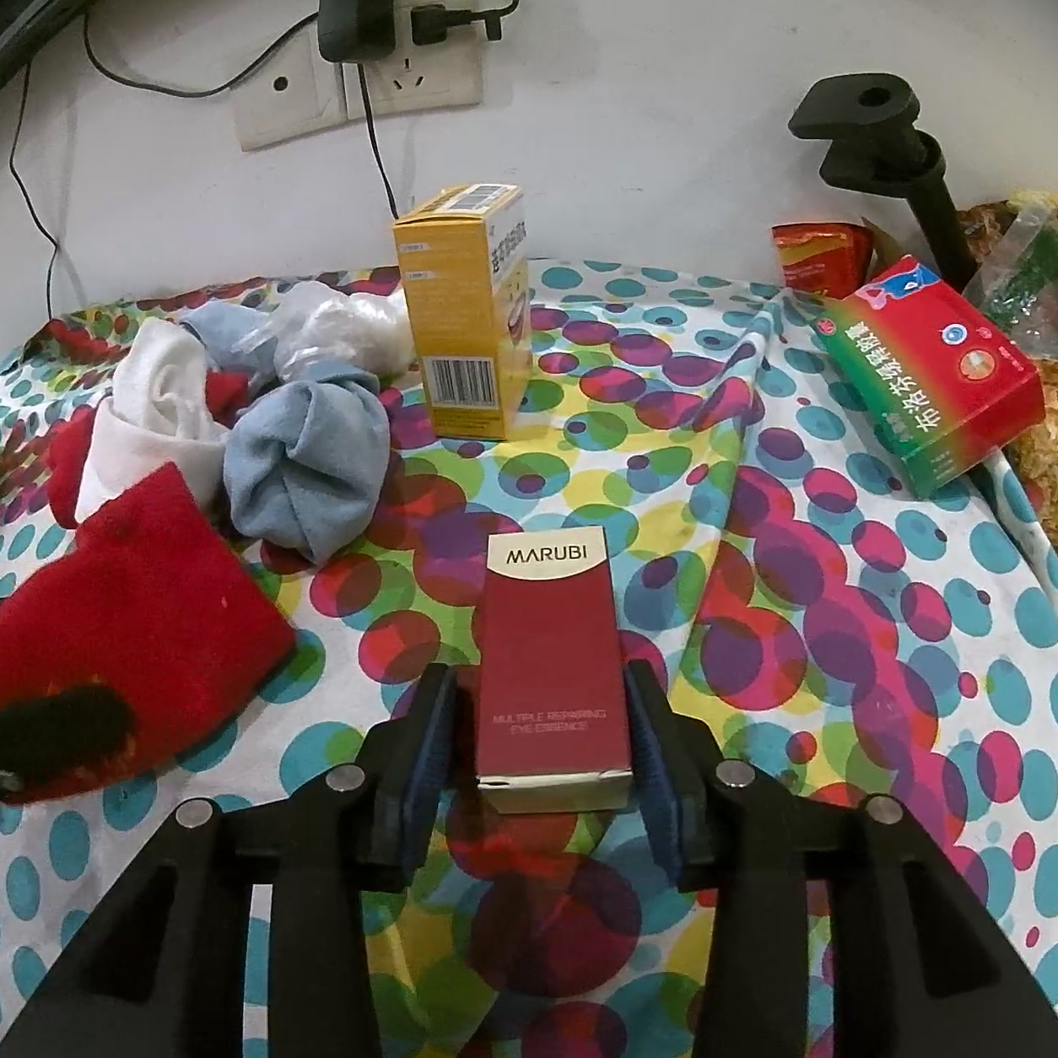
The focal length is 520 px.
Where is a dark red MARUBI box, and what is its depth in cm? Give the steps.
Location: (552, 657)
Endpoints: (479, 675), (623, 666)
Size in the image = sqrt((623 - 479)^2 + (675 - 666)^2) = 144 px
Actual size: about 2.8 cm
Depth = focal length * actual size / size in the image = 520 * 2.8 / 144 = 10.1 cm
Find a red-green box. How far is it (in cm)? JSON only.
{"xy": [931, 370], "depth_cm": 15.3}
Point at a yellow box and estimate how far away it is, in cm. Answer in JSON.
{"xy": [467, 311], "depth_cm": 15.2}
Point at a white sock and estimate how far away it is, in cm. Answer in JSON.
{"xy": [155, 412], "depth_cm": 12.6}
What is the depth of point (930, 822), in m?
0.093
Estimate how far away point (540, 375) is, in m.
0.221
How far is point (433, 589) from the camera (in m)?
0.152
